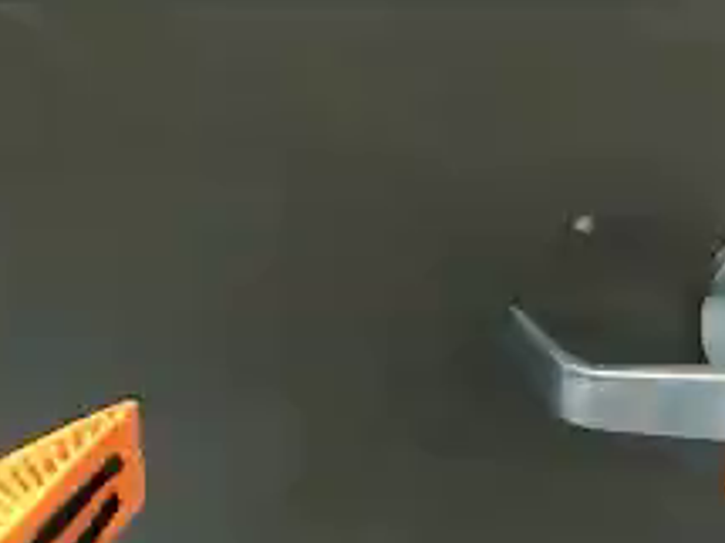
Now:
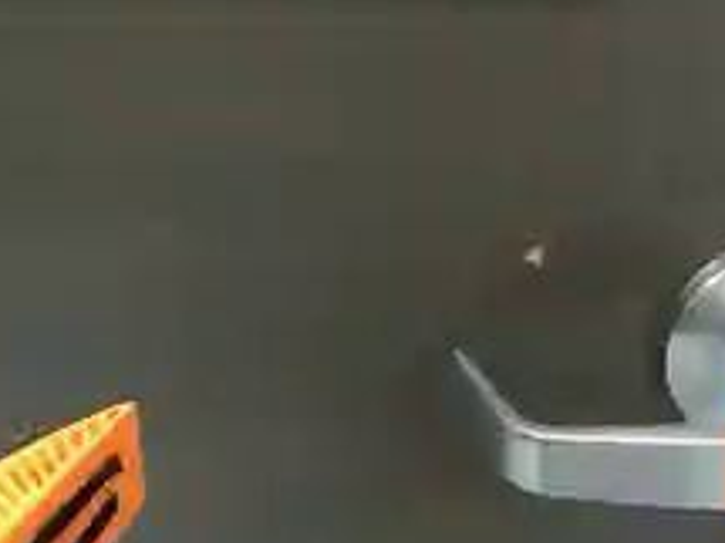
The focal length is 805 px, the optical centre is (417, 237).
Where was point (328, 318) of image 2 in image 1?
[388, 284]
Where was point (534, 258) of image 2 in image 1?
[583, 226]
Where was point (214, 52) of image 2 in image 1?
[296, 38]
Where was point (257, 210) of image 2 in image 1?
[328, 183]
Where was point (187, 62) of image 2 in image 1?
[271, 47]
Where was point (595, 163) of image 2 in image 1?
[635, 142]
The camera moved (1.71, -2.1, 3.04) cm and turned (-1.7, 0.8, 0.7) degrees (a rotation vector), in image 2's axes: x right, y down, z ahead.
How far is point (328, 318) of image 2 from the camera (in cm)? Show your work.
In image 1: (388, 284)
Lens distortion: small
Corrected for the turn = (388, 284) rotated by (1.7, -0.8, -0.7) degrees = (377, 261)
Parallax in y = 261 − 318 = -57 px
Pixels from centre = 261 − 237 = 24 px
Depth = (focal length × move down − pixels from centre × move ahead) / parallax = (805 × (-2.1) − 24 × 3.04) / (-57) = (-1690.5 − 72.96) / (-57) = -1763.46 / (-57) = 30.9 cm
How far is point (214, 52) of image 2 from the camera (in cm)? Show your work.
In image 1: (296, 38)
Lens distortion: small
Corrected for the turn = (296, 38) rotated by (1.7, -0.8, -0.7) degrees = (281, 14)
Parallax in x = 281 − 214 = 67 px
Pixels from centre = 281 − 417 = -136 px
Depth = (focal length × move right − pixels from centre × move ahead) / parallax = (805 × 1.71 − (-136) × 3.04) / 67 = (1376.55 − (-413.44)) / 67 = 1789.99 / 67 = 26.7 cm
